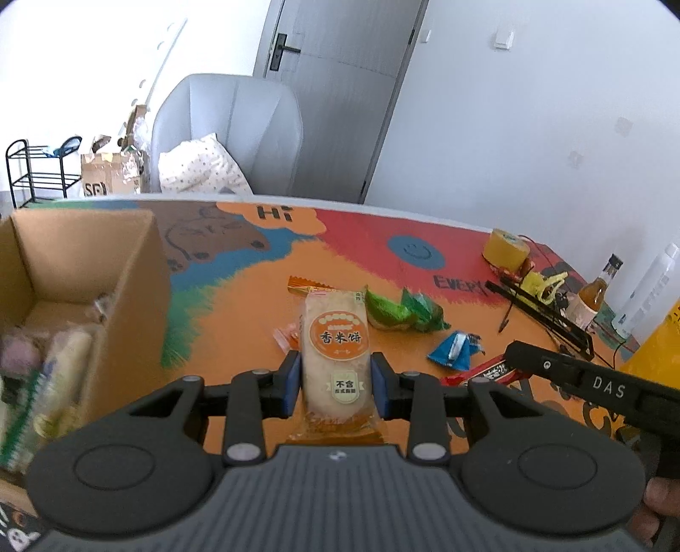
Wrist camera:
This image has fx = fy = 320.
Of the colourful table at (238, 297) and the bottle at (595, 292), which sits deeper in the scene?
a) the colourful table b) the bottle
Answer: b
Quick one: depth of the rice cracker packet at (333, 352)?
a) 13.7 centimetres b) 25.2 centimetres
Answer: a
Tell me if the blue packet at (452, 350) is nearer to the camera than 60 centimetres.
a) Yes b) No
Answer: a
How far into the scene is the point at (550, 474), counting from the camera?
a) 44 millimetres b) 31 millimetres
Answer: a
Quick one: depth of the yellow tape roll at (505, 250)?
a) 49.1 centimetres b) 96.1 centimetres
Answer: a
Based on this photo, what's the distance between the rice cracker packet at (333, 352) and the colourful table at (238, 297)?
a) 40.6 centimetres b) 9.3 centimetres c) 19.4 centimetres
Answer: c
